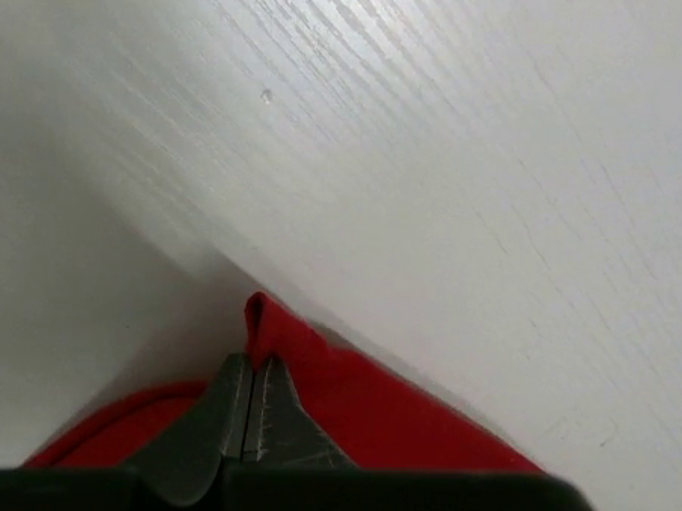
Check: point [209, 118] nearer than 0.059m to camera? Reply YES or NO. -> NO
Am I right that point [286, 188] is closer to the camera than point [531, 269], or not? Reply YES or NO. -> YES
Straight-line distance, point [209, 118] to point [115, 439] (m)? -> 0.098
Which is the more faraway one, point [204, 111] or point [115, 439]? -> point [115, 439]
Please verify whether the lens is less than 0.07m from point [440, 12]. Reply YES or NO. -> NO
